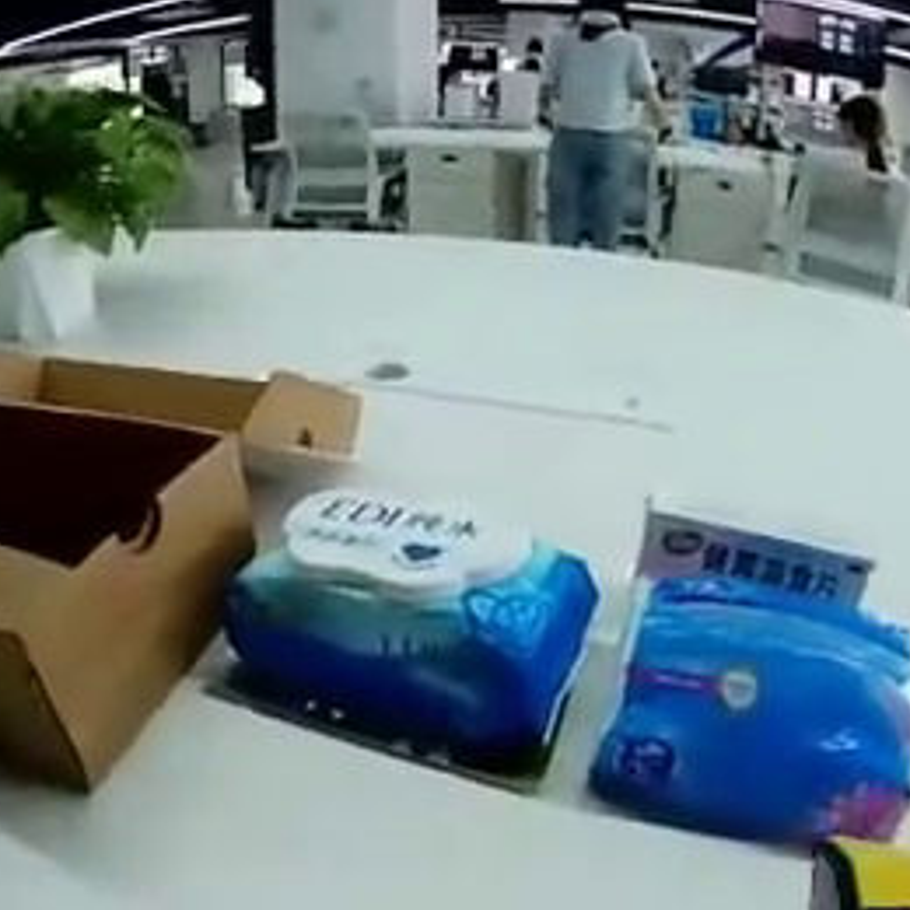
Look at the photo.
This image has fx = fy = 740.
If you cut out the potted plant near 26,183 and the blue wipes pack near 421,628 and pasted them in a row keeping their left-to-right order, which would be leftmost, the potted plant or the blue wipes pack?
The potted plant
If you ran a tape measure from the lens to each object, which of the blue wipes pack or the potted plant would give the smaller reading?
The blue wipes pack
If the blue wipes pack and the potted plant swapped places, would the blue wipes pack look smaller to the camera afterward?
Yes
Rotate the picture 90 degrees clockwise. Does the potted plant end up below or above the blue wipes pack?
Above
Which of the image's two halves, left or right, should you print if you want the box near 64,638 in the print?
Left
After applying np.flipud to the image, which would appear lower, the blue wipes pack or the potted plant?
The potted plant
